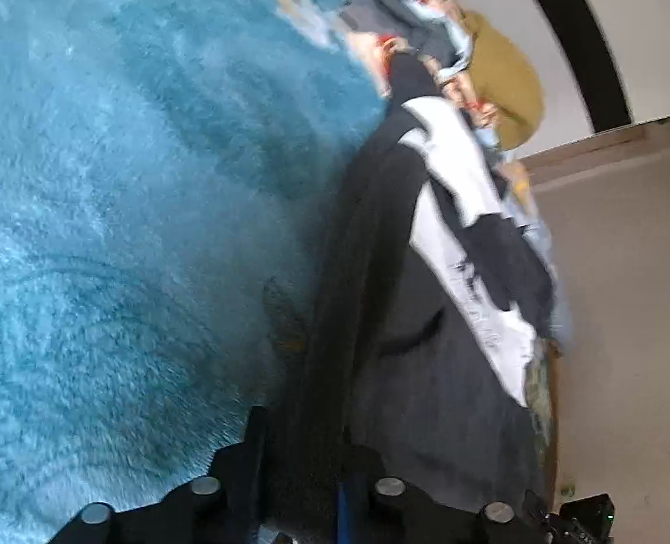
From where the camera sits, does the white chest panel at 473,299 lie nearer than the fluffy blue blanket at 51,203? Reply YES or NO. NO
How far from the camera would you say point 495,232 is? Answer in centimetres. About 32.3 cm
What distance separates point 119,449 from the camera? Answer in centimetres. About 6.9 cm
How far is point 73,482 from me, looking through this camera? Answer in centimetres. About 5.7 cm
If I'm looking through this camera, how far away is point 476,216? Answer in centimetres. About 31.3 cm
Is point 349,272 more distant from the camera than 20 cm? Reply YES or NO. NO
